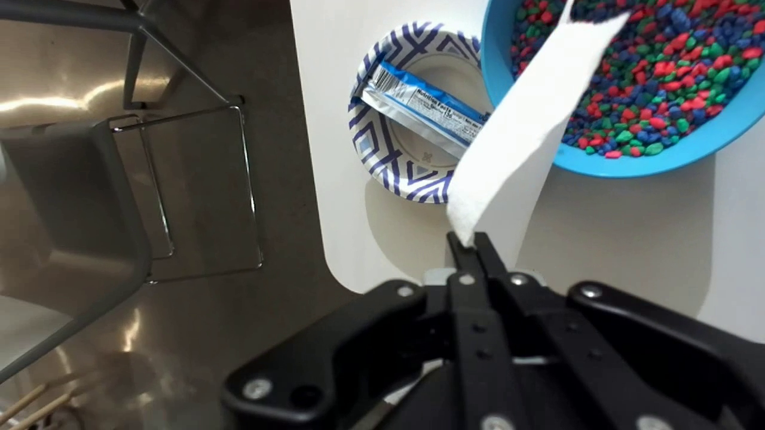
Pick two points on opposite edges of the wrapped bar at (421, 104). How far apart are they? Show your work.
Real span ≈ 3.9 cm
Edge pixels: (408, 128), (432, 85)
Span in pixels = √((432 − 408)² + (128 − 85)²) = 49 px
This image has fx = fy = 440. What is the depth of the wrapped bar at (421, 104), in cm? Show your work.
Depth = focal length × real span / span in pixels = 440 × 3.9 / 49 = 35.0 cm
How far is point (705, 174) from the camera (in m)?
0.318
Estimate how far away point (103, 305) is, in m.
0.812
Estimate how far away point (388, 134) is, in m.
0.401
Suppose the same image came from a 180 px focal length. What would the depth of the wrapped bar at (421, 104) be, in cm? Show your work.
Depth = focal length × real span / span in pixels = 180 × 3.9 / 49 = 14.3 cm
